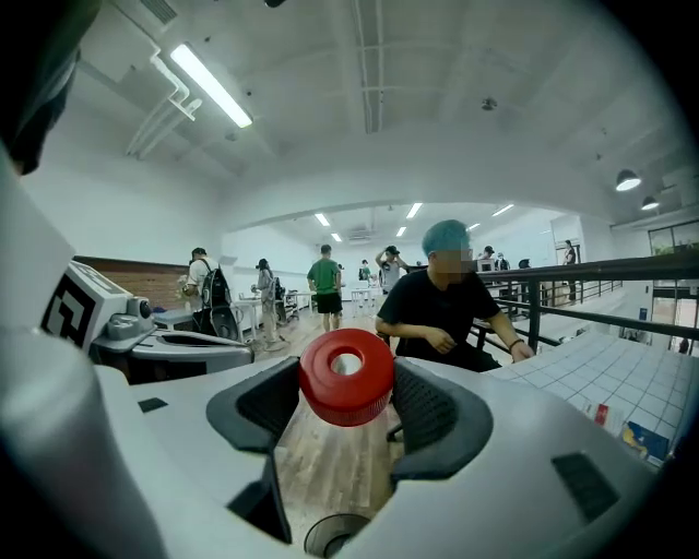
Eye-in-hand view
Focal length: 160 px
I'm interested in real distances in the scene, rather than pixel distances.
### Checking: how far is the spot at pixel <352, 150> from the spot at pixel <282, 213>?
148.7 cm

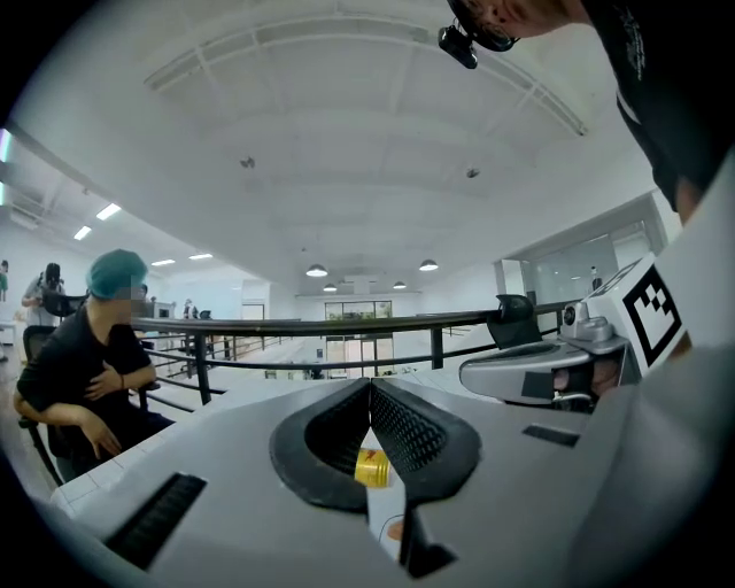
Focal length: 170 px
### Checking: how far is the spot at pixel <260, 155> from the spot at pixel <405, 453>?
355.5 cm

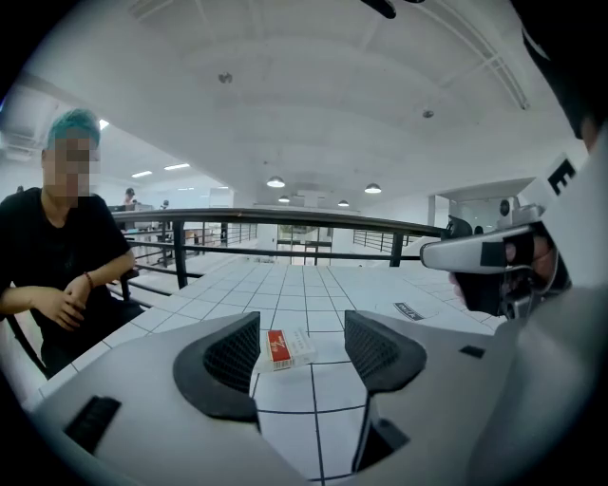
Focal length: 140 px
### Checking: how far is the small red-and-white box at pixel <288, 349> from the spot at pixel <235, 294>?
23.3 cm

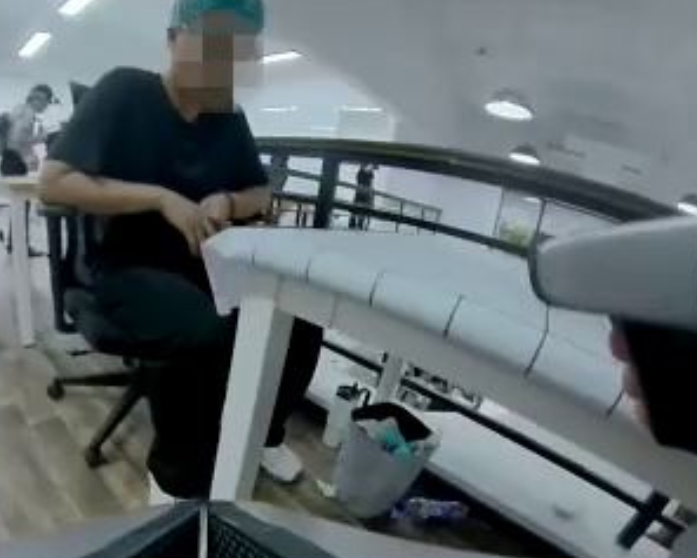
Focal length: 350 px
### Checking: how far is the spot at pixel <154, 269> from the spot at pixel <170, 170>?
23.3 cm

